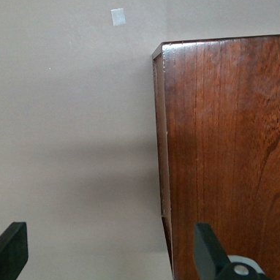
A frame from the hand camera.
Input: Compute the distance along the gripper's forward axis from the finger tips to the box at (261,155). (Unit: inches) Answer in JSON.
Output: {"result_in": 8.0}
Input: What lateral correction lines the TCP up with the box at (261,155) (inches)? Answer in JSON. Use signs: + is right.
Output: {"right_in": 7.2}
